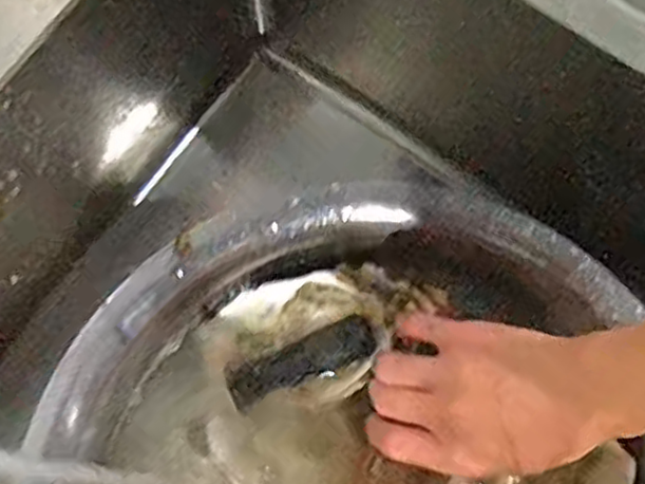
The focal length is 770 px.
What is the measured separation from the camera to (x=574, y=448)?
0.404 meters

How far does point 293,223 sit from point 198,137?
0.174m

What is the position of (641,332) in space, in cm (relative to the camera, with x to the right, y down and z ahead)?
(15.7, 4.4, 37.6)

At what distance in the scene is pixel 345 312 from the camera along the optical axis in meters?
0.516

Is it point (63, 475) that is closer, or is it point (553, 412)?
point (553, 412)

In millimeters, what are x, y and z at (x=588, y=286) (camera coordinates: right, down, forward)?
(165, 28, 476)

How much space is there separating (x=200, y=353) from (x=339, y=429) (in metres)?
0.106

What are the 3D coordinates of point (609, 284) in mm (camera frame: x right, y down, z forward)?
(177, 26, 471)

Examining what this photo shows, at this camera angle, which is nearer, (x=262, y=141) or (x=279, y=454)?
(x=279, y=454)

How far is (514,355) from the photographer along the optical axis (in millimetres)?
416

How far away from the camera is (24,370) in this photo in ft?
1.942

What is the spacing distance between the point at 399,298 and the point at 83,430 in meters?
0.215

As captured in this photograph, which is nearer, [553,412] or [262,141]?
[553,412]

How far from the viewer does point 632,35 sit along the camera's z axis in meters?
0.392

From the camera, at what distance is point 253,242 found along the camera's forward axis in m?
0.485

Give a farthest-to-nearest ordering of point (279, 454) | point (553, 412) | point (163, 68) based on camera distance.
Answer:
point (163, 68)
point (279, 454)
point (553, 412)

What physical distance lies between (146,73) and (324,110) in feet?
0.472

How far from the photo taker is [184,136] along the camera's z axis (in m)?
0.619

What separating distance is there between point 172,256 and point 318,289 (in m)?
0.102

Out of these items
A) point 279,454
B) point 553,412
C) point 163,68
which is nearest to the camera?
point 553,412

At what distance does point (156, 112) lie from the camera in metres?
0.606

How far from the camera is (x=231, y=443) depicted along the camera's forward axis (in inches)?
19.97
